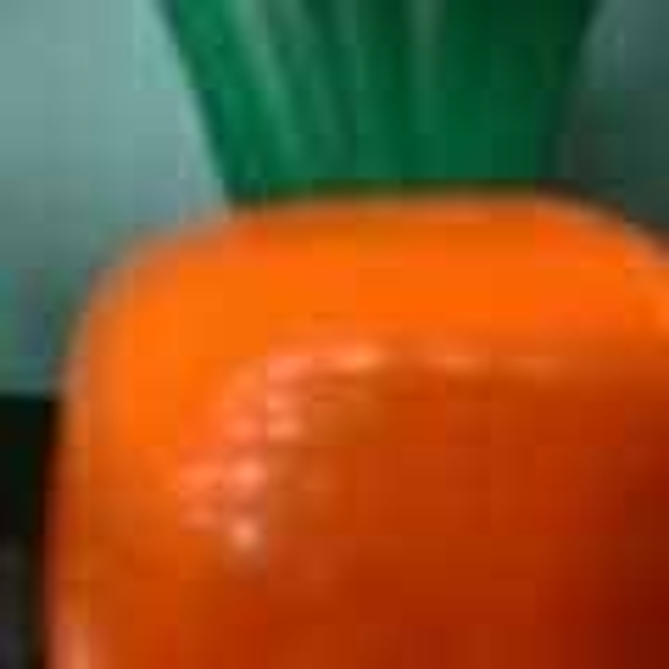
Operator: What depth would a depth sensor at the camera report for point <41, 320>? Give it in mm. Leave out the unit.
Robot: 161
Operator: How far does point <593, 119> lie from the point of view of this shot? Give it in mm. Leave out the unit.
Robot: 160
Operator: Roughly how far is point <97, 209> from point <13, 381> in the actual scene? Give it in mm. Leave out the unit.
Robot: 36
Operator: How far away from the viewer does point <13, 381> sit? Give it in mm. Leave out the unit.
Robot: 161
